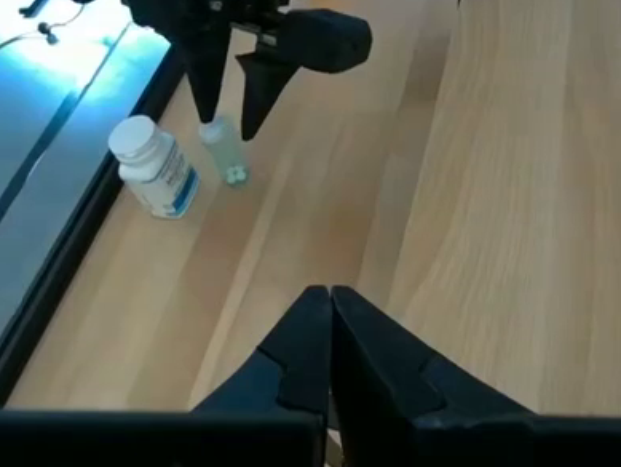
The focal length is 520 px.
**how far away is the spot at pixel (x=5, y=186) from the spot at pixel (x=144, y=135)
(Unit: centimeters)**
176.4 centimeters

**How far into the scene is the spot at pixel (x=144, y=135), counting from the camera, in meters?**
0.387 meters

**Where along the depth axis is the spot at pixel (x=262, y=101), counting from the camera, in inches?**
14.4 inches

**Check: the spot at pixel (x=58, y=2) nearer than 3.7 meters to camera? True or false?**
true

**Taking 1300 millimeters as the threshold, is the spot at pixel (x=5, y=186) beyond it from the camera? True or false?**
true

